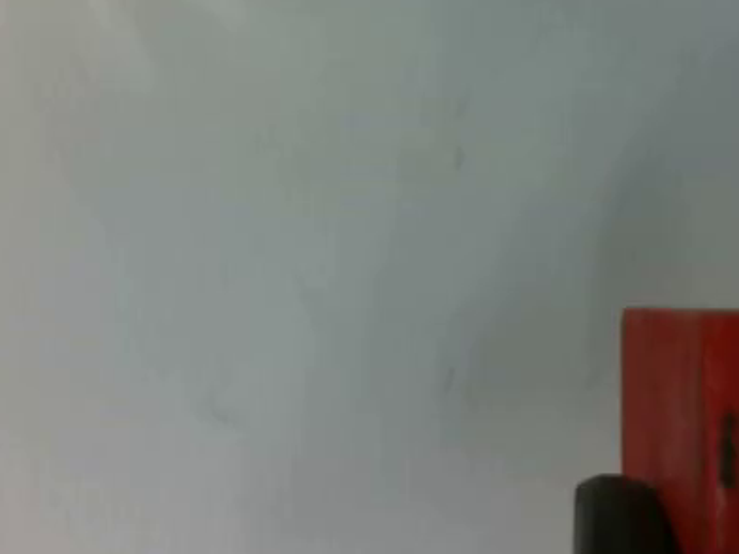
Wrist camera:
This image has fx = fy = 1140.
[request] How far is the spot at (316, 158) away from the spot at (393, 507)?
Options: 1.4 inches | 2.5 inches
[reply] 2.5 inches
[request] What's the 3D distance the spot at (354, 419) to the spot at (420, 479), in inches?
[reply] 0.6 inches
[request] Looking at this photo, what's the depth of the spot at (393, 507)?
Options: 4.3 inches | 7.6 inches
[reply] 7.6 inches
[request] distance the spot at (570, 10) and the spot at (388, 485)
Options: 3.5 inches | 1.6 inches
[reply] 3.5 inches
[request] Give me the range from the camera to the spot at (241, 132).
Options: 3.8 inches | 8.2 inches | 39.3 inches | 18.0 inches
[reply] 8.2 inches
[request] How far away from the viewer does the spot at (388, 485) sit?
Options: 16.8 inches | 7.6 inches | 11.3 inches
[reply] 7.6 inches
[request] What's the depth to the spot at (354, 419)?
Options: 0.8 inches | 7.7 inches | 1.8 inches | 3.7 inches
[reply] 7.7 inches
